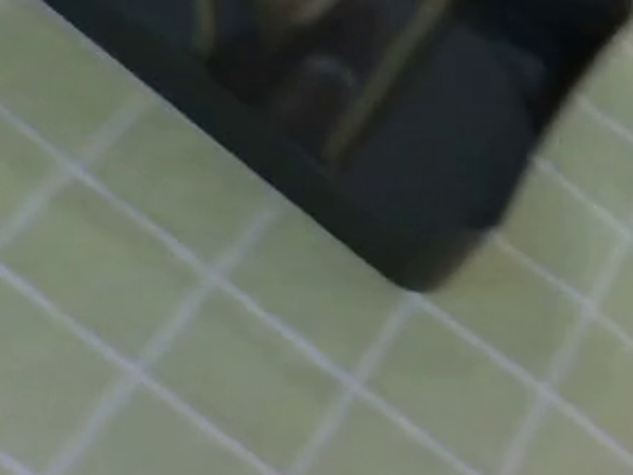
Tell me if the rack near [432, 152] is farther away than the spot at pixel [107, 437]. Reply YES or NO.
YES
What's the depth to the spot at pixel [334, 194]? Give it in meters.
0.386 m, roughly.
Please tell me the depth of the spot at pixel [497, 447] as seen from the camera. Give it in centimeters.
Its depth is about 38.3 cm.
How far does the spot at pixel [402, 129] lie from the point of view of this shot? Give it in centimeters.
Roughly 43.3 cm from the viewpoint.
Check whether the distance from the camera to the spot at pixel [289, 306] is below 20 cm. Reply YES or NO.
NO
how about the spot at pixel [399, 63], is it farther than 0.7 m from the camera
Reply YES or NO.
NO
